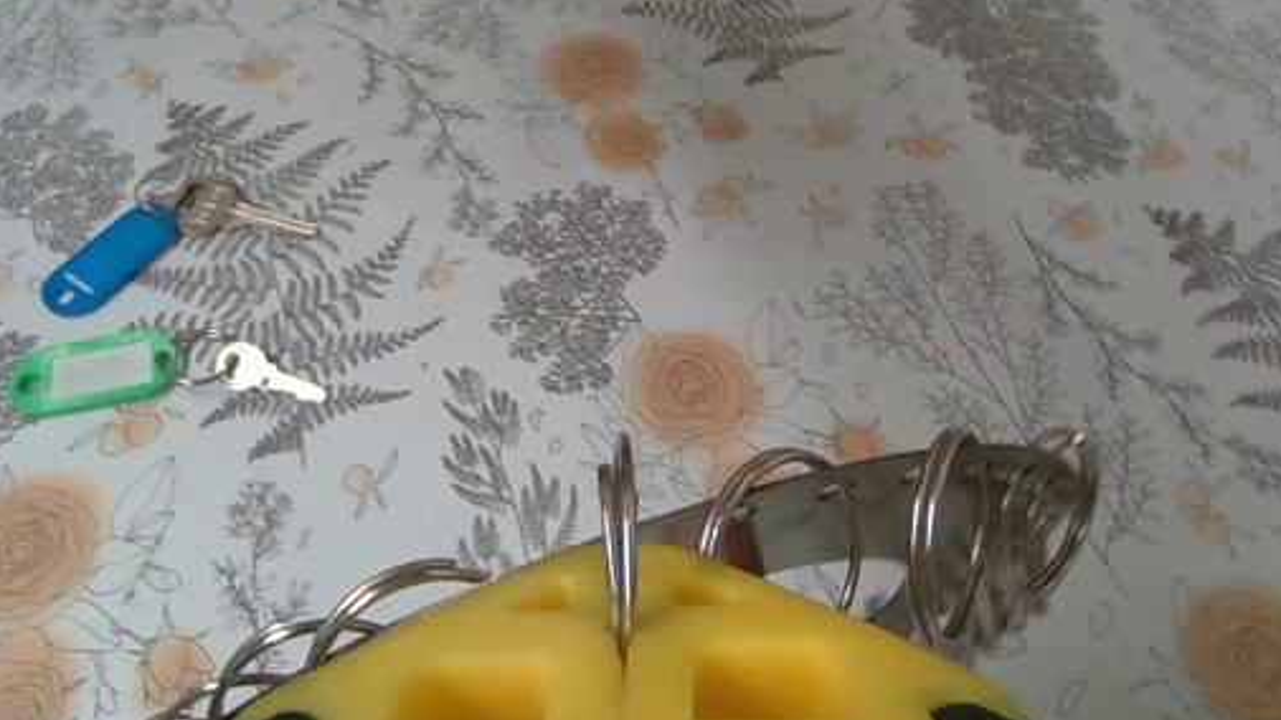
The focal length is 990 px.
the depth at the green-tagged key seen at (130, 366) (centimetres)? 30.2 centimetres
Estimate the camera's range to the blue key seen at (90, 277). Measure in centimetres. 31.7 centimetres
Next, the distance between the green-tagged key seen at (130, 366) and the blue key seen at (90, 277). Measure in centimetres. 3.6 centimetres
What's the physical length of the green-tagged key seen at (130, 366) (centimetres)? 4.8 centimetres
